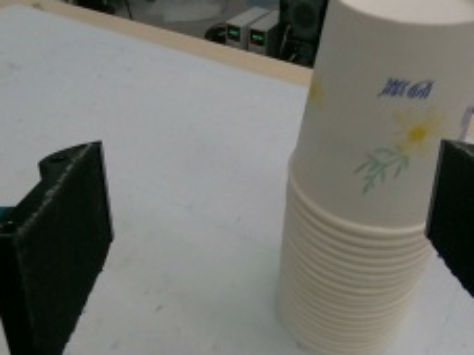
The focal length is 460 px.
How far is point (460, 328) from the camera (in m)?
0.259
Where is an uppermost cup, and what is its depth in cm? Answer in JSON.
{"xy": [410, 13], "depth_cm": 13.9}
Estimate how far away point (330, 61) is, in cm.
15.5
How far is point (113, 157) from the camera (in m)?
0.383
